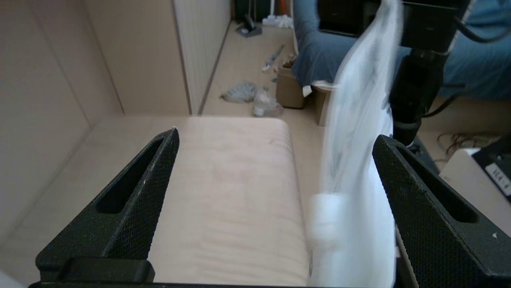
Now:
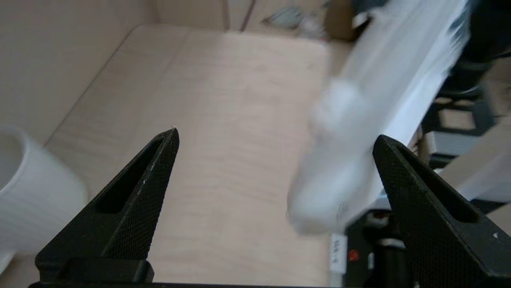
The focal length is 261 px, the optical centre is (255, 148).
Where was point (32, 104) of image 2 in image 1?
out of view
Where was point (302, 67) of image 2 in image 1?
[264, 142]
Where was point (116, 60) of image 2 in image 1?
[78, 151]
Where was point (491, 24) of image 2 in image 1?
[410, 93]
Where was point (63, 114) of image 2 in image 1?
[15, 216]
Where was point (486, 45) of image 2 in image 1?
[411, 108]
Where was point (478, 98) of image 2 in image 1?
[417, 151]
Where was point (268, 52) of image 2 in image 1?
[231, 131]
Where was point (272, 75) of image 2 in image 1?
[237, 152]
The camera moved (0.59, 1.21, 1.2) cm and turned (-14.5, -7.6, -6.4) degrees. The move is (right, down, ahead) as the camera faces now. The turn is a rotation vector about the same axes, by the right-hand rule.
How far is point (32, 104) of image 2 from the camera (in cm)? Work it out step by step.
In image 1: out of view, so can't triangulate
Estimated depth: about 30.9 cm
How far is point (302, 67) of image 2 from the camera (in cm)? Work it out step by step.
In image 1: (264, 142)
Lens distortion: small
Corrected for the turn = (264, 142) rotated by (14.5, 7.6, 6.4) degrees = (305, 77)
Shift in y = 77 - 67 = 10 px
Pixels from centre = 77 - 148 = -71 px
Depth = (focal length * move down - pixels from centre * move ahead) / shift = (261 * 1.21 - (-71) * 1.2) / 10 = (315.81 - (-85.2)) / 10 = 401.01 / 10 = 40.1 cm
